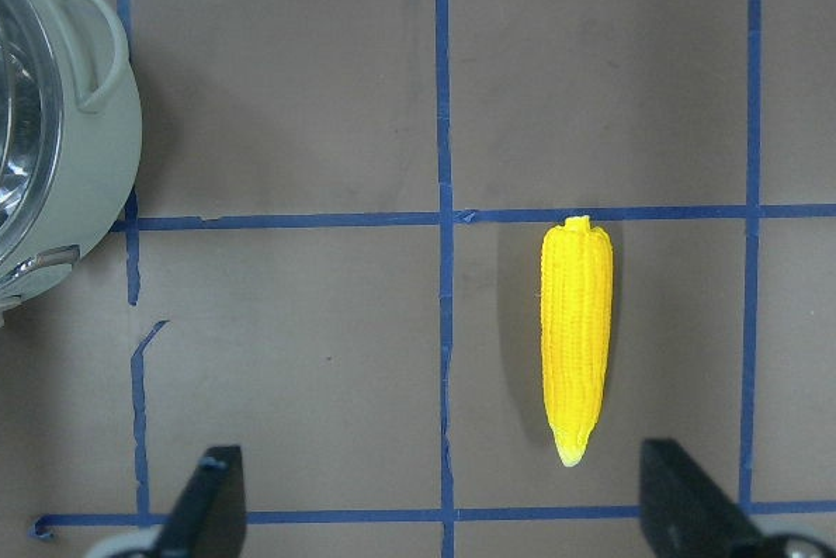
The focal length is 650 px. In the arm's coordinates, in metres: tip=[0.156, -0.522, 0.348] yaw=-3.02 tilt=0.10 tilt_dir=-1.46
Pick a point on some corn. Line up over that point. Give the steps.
Corn: pixel (575, 335)
Where the gripper would land: (409, 296)
Gap right in the image ≈ 0.117 m
Gap up in the image ≈ -0.025 m
Image right, in the arm's axes = (cos(yaw), sin(yaw)) = (cos(-3.02), sin(-3.02)) = (-0.993, -0.121)
Image up, in the arm's axes = (-sin(yaw), cos(yaw)) = (0.121, -0.993)
Move = gap right × image right + gap up × image up = 0.117 × (-0.993, -0.121) + (-0.025) × (0.121, -0.993) = (-0.119, 0.011) m
Goal = tip + move = (0.156, -0.522) + (-0.119, 0.011) = (0.037, -0.511) m
Length of the move = √((-0.119)² + 0.011²) = 0.120 m
Already lined up (within 0.02 m)? 0.120 ≥ 0.02, so no
